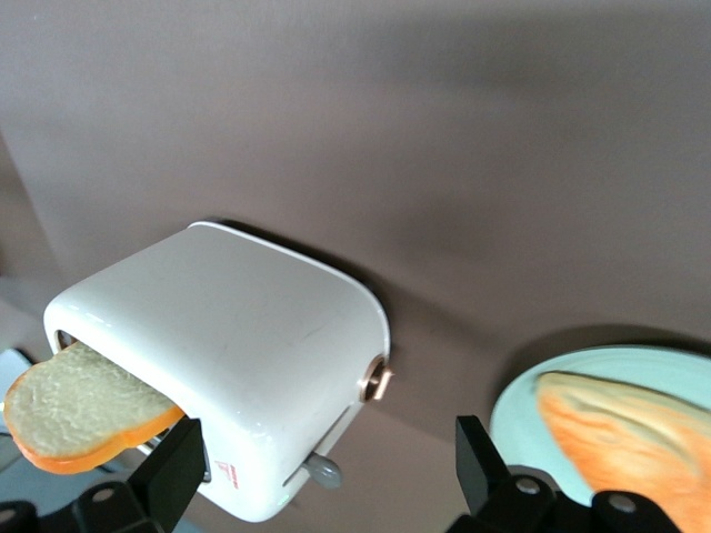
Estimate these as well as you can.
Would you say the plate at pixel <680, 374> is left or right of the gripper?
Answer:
Right.
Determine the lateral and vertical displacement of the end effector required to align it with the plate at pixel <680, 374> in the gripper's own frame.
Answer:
8.0 inches right, then 1.0 inches down.
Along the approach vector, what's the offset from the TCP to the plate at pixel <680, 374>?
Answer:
About 3.9 inches.
